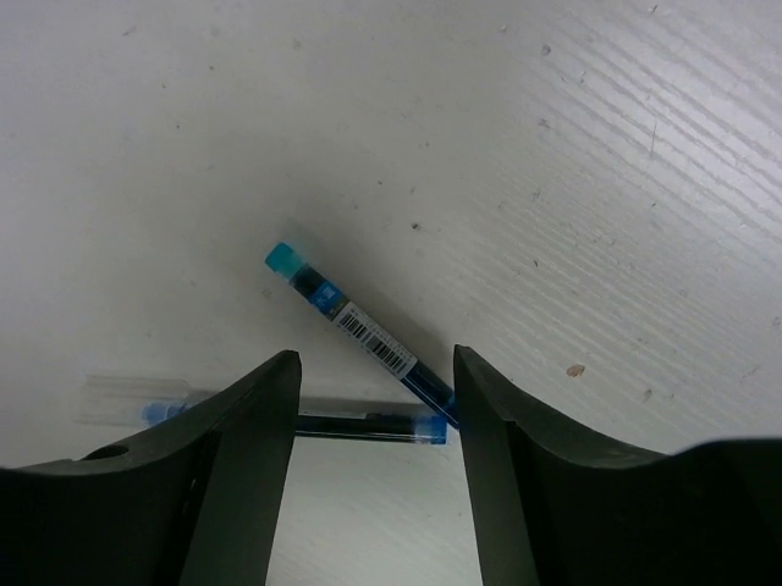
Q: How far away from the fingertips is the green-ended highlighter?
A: about 4.3cm
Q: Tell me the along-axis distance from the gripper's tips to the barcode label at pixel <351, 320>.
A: about 1.4cm
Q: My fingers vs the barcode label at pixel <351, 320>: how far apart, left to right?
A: 0.8cm to the left
